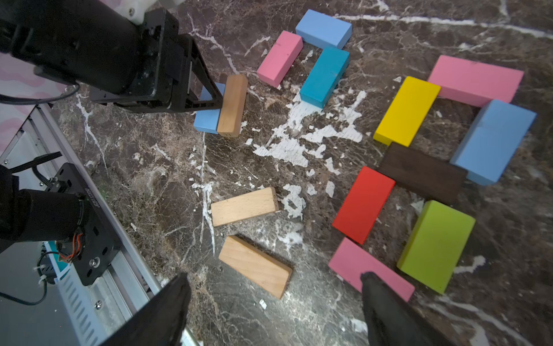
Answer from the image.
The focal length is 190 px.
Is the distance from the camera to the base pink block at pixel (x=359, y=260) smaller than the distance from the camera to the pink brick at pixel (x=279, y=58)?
yes
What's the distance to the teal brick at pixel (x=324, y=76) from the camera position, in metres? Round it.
0.21
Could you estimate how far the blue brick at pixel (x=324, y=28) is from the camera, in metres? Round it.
0.23
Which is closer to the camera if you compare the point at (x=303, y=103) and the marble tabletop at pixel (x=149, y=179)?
point at (x=303, y=103)
